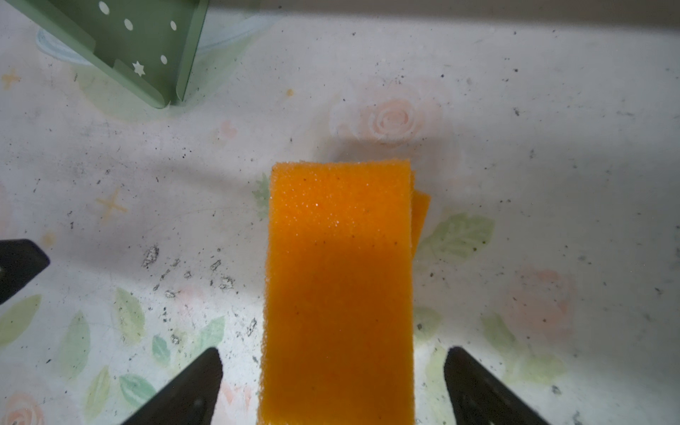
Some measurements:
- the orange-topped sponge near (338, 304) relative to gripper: 0.4 cm to the right; 0.9 cm up; 1.9 cm forward
